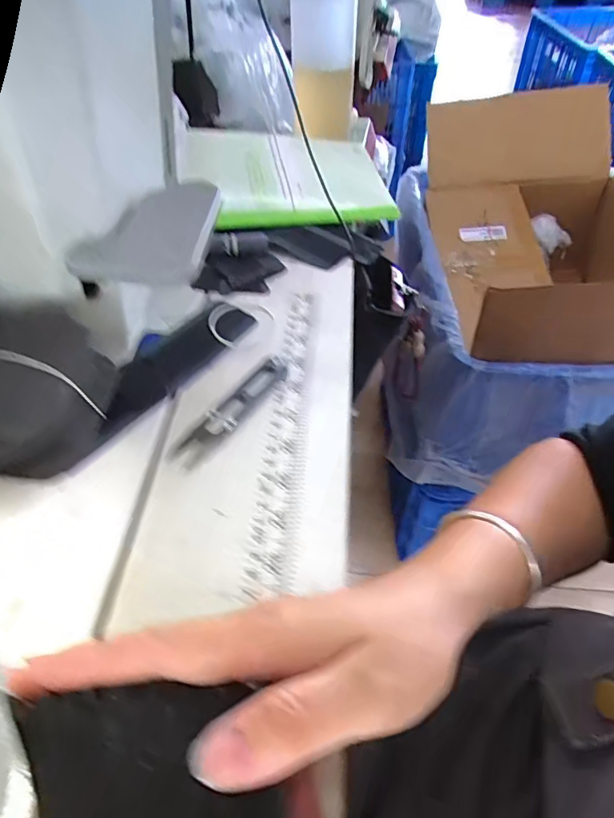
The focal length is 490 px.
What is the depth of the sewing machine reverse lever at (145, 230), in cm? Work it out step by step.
Edge pixels: (67, 252), (209, 242)
Actual size ~ 8.7 cm
Size in the image = sqrt((209 - 67)**2 + (252 - 242)**2) = 142 px
Distance from the camera = focal length * actual size / size in the image = 490 * 8.7 / 142 = 30.0 cm
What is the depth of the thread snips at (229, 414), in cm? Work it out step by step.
Edge pixels: (174, 459), (282, 361)
Actual size ~ 9.6 cm
Size in the image = sqrt((282 - 174)**2 + (459 - 361)**2) = 146 px
Distance from the camera = focal length * actual size / size in the image = 490 * 9.6 / 146 = 32.2 cm
